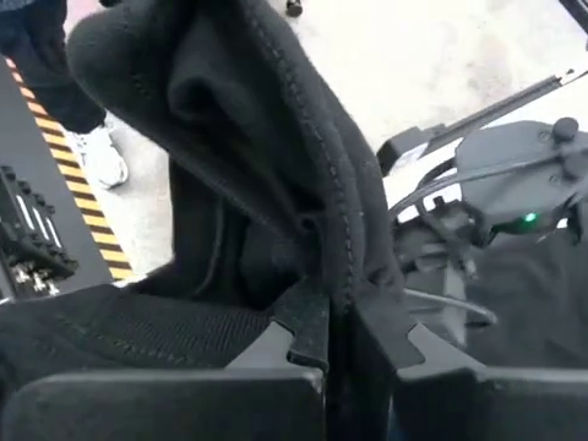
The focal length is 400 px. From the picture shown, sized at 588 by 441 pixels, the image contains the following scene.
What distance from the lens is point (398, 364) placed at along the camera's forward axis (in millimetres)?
60

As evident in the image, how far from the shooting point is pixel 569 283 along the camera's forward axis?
1.556ft

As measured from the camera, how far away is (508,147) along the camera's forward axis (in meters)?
0.24

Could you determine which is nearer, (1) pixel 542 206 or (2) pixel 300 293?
(2) pixel 300 293

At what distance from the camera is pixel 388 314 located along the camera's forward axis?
0.08 meters

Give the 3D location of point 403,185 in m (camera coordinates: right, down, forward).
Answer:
(0.133, -0.042, 0.482)

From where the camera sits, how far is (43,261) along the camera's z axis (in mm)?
445

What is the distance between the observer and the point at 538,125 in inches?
9.40

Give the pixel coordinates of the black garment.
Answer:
(349, 250)

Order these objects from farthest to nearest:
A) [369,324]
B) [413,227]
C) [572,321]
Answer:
1. [572,321]
2. [413,227]
3. [369,324]

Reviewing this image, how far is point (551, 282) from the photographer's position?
469mm

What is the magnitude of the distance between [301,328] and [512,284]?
47.6cm

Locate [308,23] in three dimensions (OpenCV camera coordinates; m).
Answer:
(0.053, -0.749, 1.509)

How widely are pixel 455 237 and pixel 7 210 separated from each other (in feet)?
1.41

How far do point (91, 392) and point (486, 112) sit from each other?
0.60 m

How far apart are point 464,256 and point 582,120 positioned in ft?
1.36

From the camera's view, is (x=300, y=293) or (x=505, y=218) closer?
(x=300, y=293)

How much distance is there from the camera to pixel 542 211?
232 millimetres
